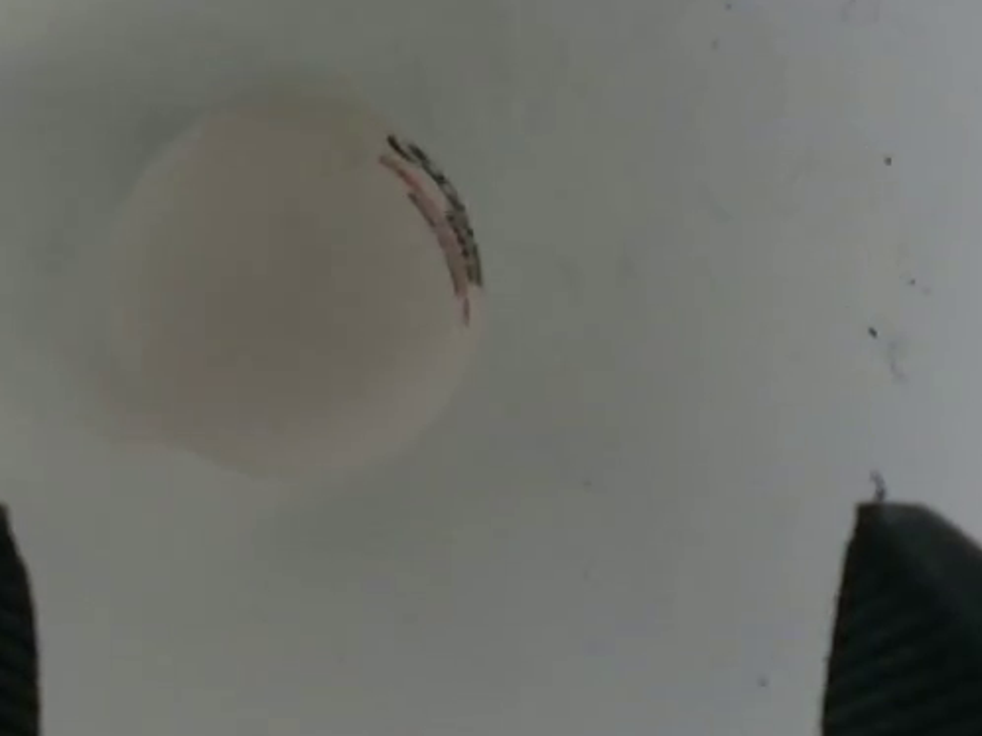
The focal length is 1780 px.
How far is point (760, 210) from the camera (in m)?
0.239
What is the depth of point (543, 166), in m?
0.230
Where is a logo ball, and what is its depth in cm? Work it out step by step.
Location: (296, 287)
Edges: (105, 224), (472, 346)
Apparent span = sqrt((472 - 105)**2 + (346 - 224)**2) = 387 px
Physical span ~ 4.7 cm
Distance from the camera = focal length * physical span / apparent span = 1780 * 4.7 / 387 = 21.6 cm
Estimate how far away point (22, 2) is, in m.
0.215
